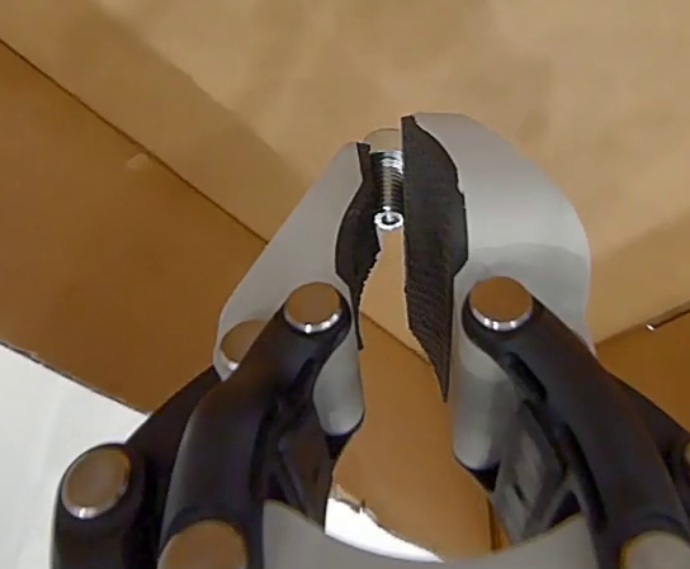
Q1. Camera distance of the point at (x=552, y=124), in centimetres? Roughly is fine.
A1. About 15 cm.

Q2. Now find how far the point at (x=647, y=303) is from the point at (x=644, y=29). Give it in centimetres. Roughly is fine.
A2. About 10 cm.

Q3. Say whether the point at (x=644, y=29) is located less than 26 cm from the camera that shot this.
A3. Yes.

